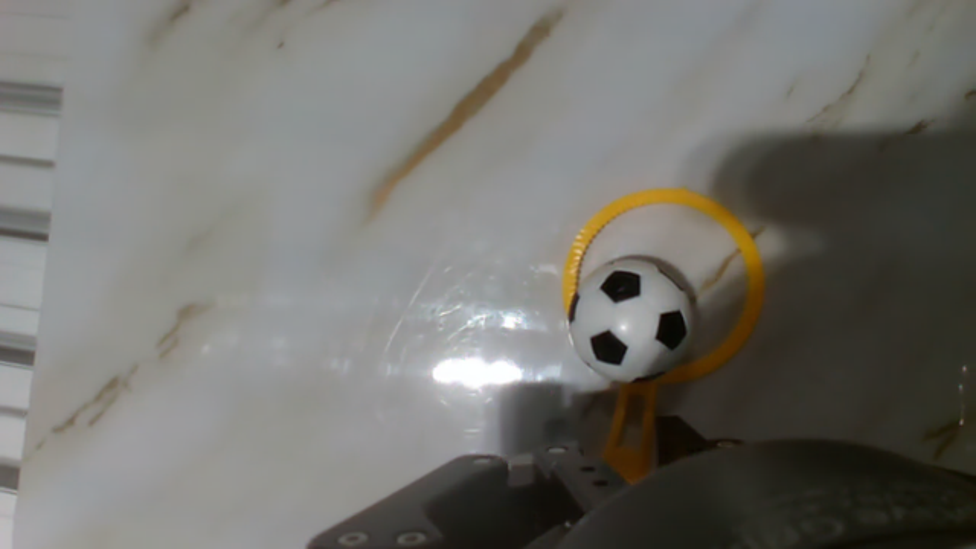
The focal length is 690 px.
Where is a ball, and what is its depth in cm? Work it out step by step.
Pixel: (632, 304)
Endpoints: (630, 258), (630, 380)
Size in pixels = 380 - 258 = 122 px
True size ≈ 3.4 cm
Distance from the camera = focal length · true size / size in pixels = 690 · 3.4 / 122 = 19.2 cm
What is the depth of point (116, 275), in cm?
24.2
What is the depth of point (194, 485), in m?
0.236
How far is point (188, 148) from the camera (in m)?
0.239
